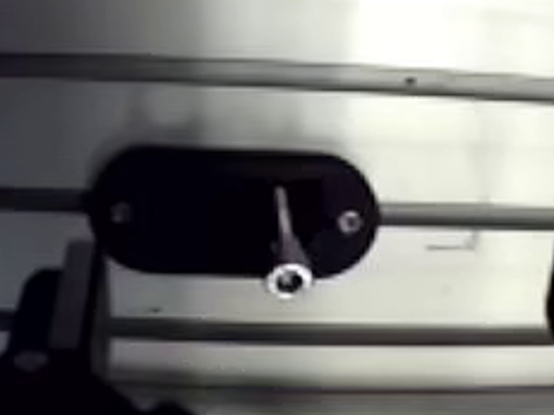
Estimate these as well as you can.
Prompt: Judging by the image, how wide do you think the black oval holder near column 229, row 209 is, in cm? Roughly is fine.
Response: Approximately 5cm.

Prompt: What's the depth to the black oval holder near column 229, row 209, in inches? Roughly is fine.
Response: Approximately 13in.

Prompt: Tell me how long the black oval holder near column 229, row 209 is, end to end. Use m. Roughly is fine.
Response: Approximately 0.10m.

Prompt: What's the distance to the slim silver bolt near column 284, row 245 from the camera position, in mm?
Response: Approximately 293mm.

